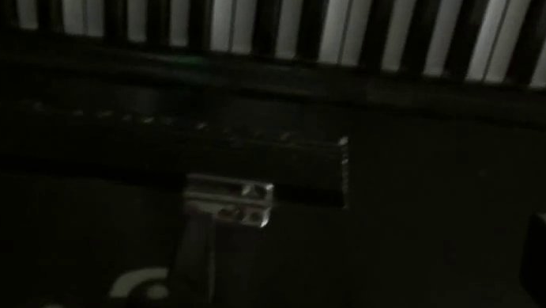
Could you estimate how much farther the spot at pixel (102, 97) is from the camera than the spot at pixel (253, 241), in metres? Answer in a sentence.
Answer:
From the camera, the spot at pixel (102, 97) is more distant than the spot at pixel (253, 241) by 0.067 metres.
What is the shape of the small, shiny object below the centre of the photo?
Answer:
It is roughly rectangular.
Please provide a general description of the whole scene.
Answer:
The scene is very dimly lit and mostly dark, with a row of black and white piano-style keys running along the top. Below the keys is a dark area containing a small, shiny fitting and a long, dark strip with faint glints along its edges. A pale, curved marking is partly visible near the bottom left.
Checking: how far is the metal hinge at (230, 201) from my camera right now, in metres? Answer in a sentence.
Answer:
Looking through the camera, the metal hinge at (230, 201) is about 0.291 metres away.
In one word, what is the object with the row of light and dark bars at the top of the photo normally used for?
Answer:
Music
